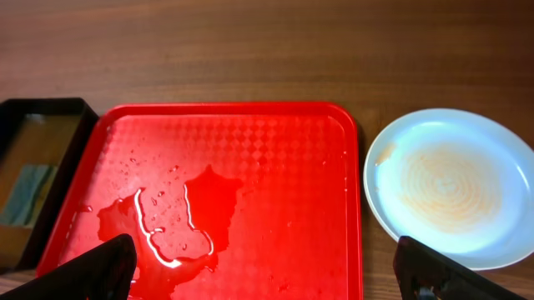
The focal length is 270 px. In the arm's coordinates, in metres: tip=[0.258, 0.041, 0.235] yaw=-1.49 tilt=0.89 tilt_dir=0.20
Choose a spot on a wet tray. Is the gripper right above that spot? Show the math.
Wet tray: pixel (221, 179)
Where the gripper would land: (294, 270)
Gap right in the image ≈ -0.098 m
Gap up in the image ≈ 0.116 m
Image right, in the arm's axes = (cos(yaw), sin(yaw)) = (cos(-1.49), sin(-1.49)) = (0.081, -0.997)
Image up, in the arm's axes = (-sin(yaw), cos(yaw)) = (0.997, 0.081)
Move = gap right × image right + gap up × image up = -0.098 × (0.081, -0.997) + 0.116 × (0.997, 0.081) = (0.108, 0.107) m
Goal = tip + move = (0.258, 0.041) + (0.108, 0.107) = (0.366, 0.148) m
Length of the move = √(0.108² + 0.107²) = 0.152 m
Lined up (within 0.02 m)? 0.152 ≥ 0.02, so no
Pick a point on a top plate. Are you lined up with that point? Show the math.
Top plate: pixel (449, 167)
Where the gripper would land: (294, 270)
Gap right in the image ≈ 0.196 m
Gap up in the image ≈ 0.118 m
Image right, in the arm's axes = (cos(yaw), sin(yaw)) = (cos(-1.49), sin(-1.49)) = (0.081, -0.997)
Image up, in the arm's axes = (-sin(yaw), cos(yaw)) = (0.997, 0.081)
Move = gap right × image right + gap up × image up = 0.196 × (0.081, -0.997) + 0.118 × (0.997, 0.081) = (0.134, -0.186) m
Goal = tip + move = (0.258, 0.041) + (0.134, -0.186) = (0.392, -0.145) m
Length of the move = √(0.134² + (-0.186)²) = 0.229 m
Lined up (within 0.02 m)? 0.229 ≥ 0.02, so no
